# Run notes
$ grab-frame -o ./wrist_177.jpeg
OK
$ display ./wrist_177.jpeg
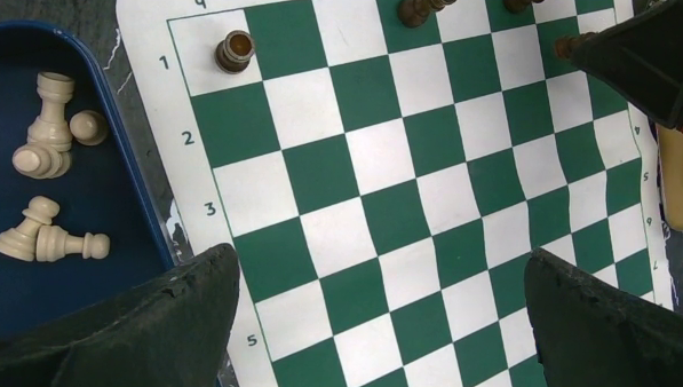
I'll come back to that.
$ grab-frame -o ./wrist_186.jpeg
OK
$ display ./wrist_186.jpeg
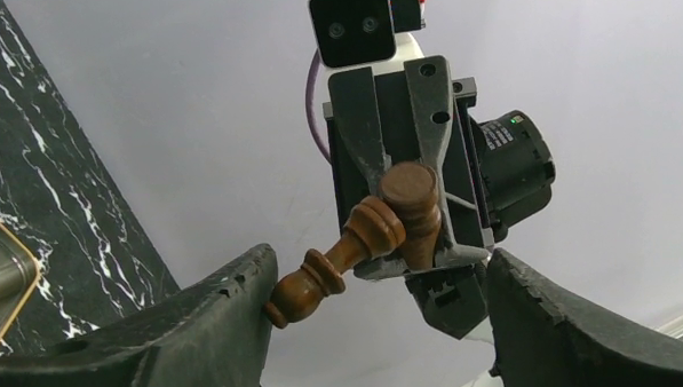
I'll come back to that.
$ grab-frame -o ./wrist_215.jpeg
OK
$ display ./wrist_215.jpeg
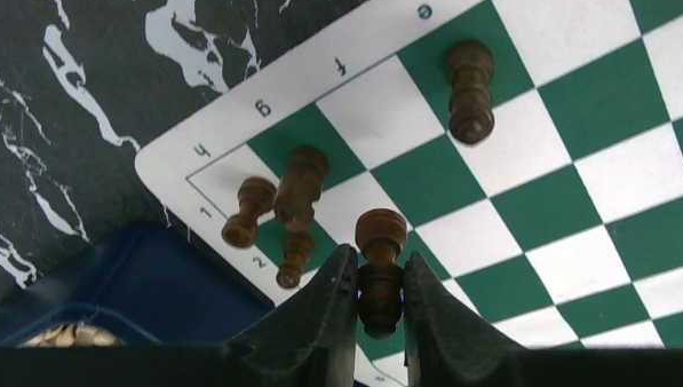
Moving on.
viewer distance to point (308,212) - 7 inches
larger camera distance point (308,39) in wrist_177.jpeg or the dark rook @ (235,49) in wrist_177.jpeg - point (308,39) in wrist_177.jpeg
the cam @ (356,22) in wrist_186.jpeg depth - 10 inches
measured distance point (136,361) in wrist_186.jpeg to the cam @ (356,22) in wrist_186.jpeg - 9 inches
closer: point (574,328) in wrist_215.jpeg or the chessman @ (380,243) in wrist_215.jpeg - the chessman @ (380,243) in wrist_215.jpeg
